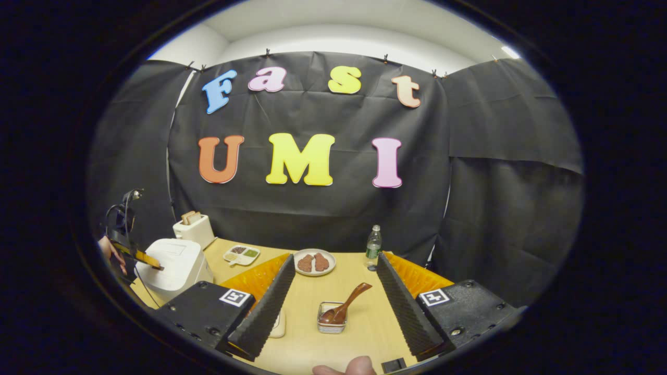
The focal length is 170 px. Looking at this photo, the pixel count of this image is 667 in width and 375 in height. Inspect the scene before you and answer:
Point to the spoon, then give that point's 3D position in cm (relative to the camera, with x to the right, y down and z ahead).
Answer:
(341, 310), at (1.7, 35.1, 32.5)

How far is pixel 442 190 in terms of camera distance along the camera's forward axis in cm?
89.1

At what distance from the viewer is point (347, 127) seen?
881 mm

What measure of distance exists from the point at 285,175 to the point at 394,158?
0.609 m

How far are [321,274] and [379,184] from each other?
23.44 inches

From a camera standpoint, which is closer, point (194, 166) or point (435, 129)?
point (194, 166)

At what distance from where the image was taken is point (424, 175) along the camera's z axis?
0.903 m

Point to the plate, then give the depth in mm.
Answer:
(314, 262), 686 mm

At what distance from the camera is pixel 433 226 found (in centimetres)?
91.4

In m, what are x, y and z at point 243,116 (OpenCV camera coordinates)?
(-0.528, -0.491, 0.777)

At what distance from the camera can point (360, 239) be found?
0.912 meters

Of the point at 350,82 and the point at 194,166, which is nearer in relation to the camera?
the point at 194,166

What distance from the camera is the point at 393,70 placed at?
872 mm

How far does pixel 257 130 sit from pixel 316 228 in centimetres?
70.8

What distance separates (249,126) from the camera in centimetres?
79.6

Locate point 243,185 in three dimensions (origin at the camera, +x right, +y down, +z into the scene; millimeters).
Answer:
(-505, -36, 833)

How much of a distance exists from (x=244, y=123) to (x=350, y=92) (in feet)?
2.188

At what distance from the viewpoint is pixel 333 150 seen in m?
0.880
